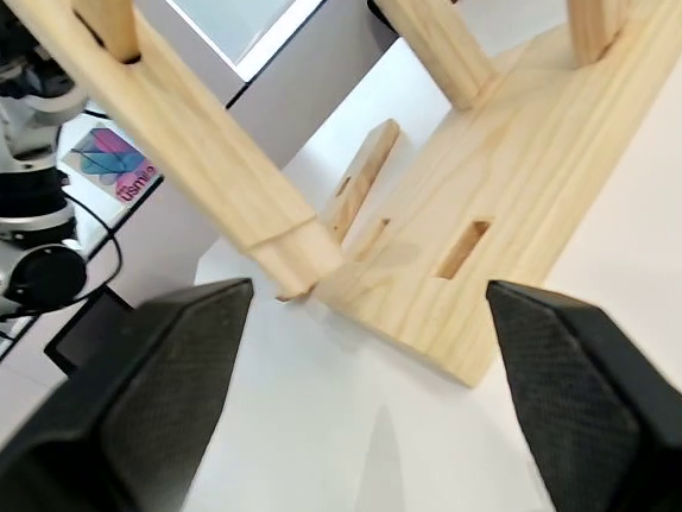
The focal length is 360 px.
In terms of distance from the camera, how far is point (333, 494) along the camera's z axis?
0.155 meters

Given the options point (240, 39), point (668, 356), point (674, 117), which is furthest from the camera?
point (240, 39)

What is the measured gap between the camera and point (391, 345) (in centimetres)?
19.3

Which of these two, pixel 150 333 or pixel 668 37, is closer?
pixel 150 333

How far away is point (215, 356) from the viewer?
82 millimetres

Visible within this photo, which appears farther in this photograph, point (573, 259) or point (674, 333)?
point (573, 259)

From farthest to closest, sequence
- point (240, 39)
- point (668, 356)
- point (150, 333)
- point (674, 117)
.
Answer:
point (240, 39)
point (674, 117)
point (668, 356)
point (150, 333)

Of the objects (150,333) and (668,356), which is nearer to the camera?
(150,333)

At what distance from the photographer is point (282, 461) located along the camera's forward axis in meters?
0.195

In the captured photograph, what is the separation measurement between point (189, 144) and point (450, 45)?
190 millimetres

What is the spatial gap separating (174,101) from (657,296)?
0.639 feet

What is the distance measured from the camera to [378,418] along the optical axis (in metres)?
0.165

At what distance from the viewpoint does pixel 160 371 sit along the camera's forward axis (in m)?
0.062

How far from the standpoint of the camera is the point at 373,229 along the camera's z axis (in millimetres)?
246

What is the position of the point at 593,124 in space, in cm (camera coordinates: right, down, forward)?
(11.1, -5.8, 15.7)

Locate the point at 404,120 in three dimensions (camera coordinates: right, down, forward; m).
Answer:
(0.077, -0.163, 0.443)

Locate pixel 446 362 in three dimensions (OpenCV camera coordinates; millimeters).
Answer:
(41, 41, 135)

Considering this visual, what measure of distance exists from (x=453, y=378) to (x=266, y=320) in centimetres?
22.4

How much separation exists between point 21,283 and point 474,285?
0.449 meters

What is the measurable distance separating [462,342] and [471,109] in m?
0.184

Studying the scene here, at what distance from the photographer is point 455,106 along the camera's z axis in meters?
0.268

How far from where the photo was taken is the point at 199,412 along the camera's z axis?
7.5 cm

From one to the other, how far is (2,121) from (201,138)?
0.284 metres
